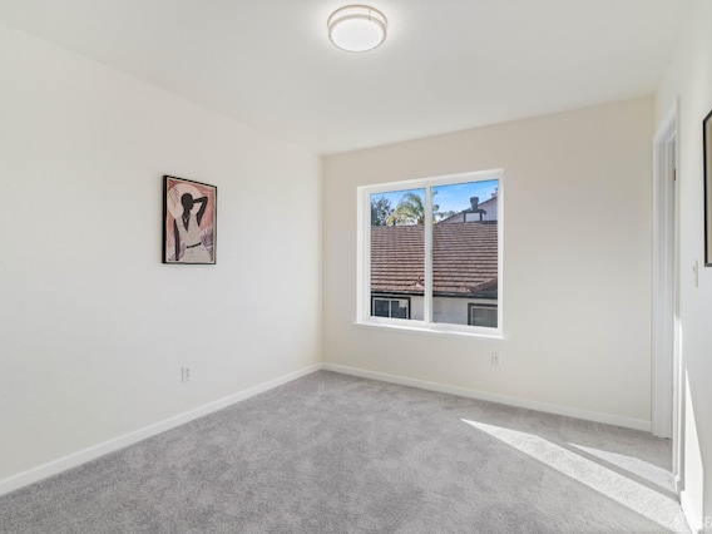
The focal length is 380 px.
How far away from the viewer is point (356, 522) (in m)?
1.81

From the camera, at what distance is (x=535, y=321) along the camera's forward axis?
3.22 meters

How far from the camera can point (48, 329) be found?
7.24ft

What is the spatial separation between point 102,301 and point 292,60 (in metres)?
1.94

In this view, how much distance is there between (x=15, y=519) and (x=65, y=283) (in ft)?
3.95

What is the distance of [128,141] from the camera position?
2.59 m

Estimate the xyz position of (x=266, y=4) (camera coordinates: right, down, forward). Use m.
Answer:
(-0.43, -1.27, 1.84)

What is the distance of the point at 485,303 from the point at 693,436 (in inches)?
75.7

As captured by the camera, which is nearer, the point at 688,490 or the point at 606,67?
the point at 688,490

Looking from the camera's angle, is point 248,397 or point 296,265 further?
point 296,265

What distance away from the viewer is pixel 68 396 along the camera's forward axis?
229cm

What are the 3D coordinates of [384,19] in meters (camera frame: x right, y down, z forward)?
(0.14, -1.26, 1.94)

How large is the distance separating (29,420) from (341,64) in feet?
9.05

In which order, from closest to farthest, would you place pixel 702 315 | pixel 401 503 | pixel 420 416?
pixel 702 315
pixel 401 503
pixel 420 416

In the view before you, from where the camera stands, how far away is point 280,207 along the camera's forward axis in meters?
3.86

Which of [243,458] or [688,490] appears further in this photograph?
[243,458]

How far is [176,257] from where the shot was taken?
2872 mm

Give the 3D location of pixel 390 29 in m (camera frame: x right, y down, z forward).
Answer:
(0.19, -1.27, 2.03)

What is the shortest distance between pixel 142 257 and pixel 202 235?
0.50 meters

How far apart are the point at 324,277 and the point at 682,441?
3.33 m

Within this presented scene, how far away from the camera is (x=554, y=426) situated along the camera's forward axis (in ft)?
9.36

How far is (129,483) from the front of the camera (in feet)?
6.99

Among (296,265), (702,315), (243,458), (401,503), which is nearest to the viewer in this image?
(702,315)
